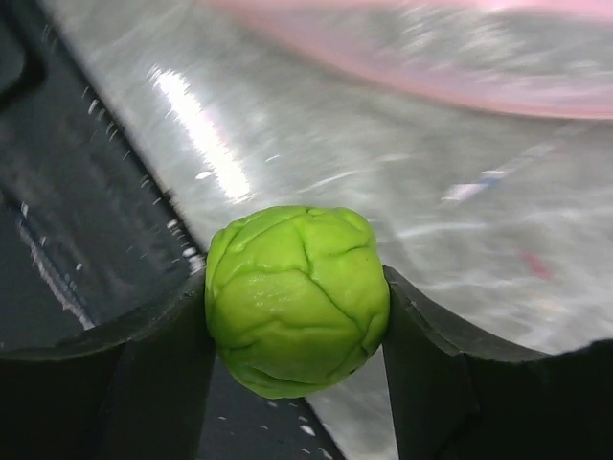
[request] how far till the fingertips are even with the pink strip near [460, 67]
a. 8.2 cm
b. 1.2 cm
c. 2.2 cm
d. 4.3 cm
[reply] a
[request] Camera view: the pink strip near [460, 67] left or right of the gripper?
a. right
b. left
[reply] a
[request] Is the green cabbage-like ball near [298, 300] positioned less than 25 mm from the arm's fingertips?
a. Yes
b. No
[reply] b
